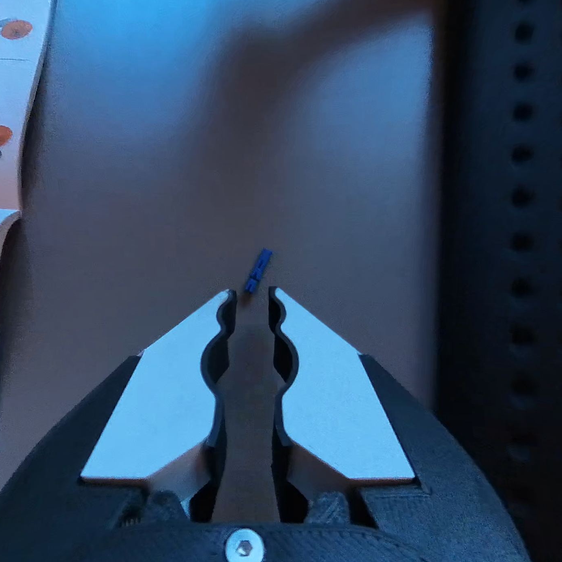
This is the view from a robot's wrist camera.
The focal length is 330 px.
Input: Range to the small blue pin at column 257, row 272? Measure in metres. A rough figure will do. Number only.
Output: 0.16
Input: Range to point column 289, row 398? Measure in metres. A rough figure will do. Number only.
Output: 0.08
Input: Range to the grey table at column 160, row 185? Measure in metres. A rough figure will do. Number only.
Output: 0.18
